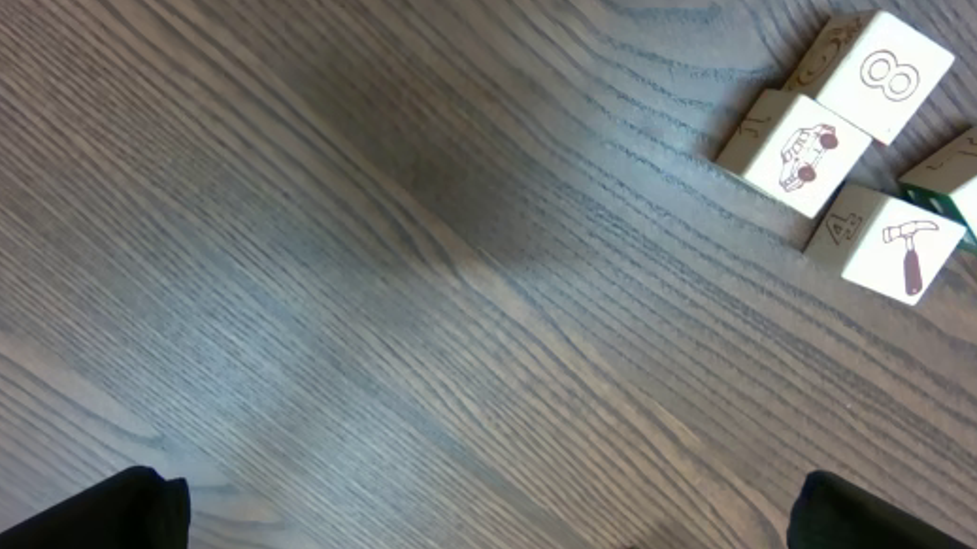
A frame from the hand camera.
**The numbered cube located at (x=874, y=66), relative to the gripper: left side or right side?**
Going by the photo, right.

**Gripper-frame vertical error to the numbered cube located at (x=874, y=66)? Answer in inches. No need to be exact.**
You'd move 2 inches up.

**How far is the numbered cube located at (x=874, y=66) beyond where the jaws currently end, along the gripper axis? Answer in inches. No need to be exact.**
5 inches from the fingertips.

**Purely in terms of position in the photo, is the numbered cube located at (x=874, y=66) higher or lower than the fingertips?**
The numbered cube located at (x=874, y=66) is higher in the photo.

